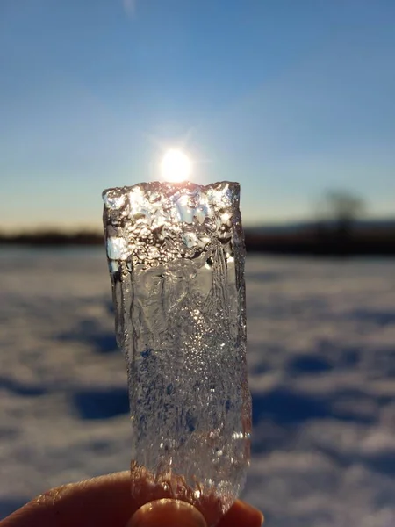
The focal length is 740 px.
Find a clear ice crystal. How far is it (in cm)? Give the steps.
Pixel: (182, 337)
Edges: (168, 184), (208, 522)
Span in pixels = sqrt((208 - 168)^2 + (522 - 184)^2) = 340 px
Real span: about 8.0 cm
Depth = focal length * real span / span in pixels = 740 * 8.0 / 340 = 17.4 cm
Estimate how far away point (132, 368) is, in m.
0.173
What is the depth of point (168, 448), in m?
0.172
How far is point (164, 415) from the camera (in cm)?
17.2
